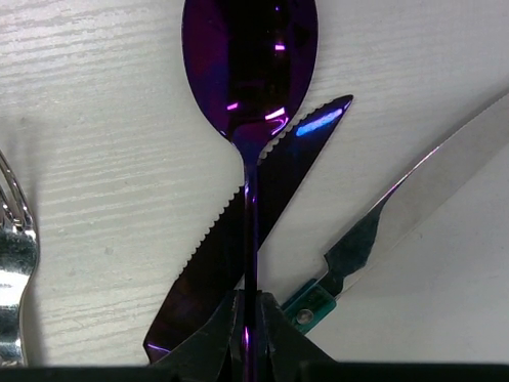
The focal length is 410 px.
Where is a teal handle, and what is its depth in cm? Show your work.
Pixel: (310, 304)
Endpoints: (296, 293), (321, 319)
Apparent size = sqrt((321 - 296)**2 + (319 - 293)**2) = 36 px
Real size ~ 1.3 cm
Distance from the camera = focal length * real size / apparent size = 410 * 1.3 / 36 = 14.8 cm
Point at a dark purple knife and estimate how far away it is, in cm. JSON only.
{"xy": [213, 271], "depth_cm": 14.8}
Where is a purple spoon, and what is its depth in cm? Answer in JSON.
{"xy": [249, 51], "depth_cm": 11.9}
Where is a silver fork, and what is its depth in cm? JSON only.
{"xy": [1, 230], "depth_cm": 14.0}
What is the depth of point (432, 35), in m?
0.126
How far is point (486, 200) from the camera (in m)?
0.144
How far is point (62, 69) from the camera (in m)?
0.125
